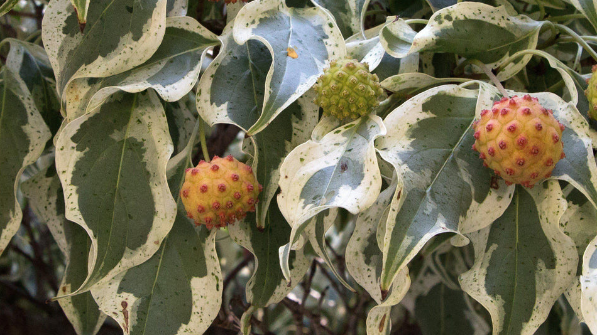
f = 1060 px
Q: Give your best guess for how wide the unripe fruit located at (519, 140) is. A rough figure will do.
A: 21 millimeters or so.
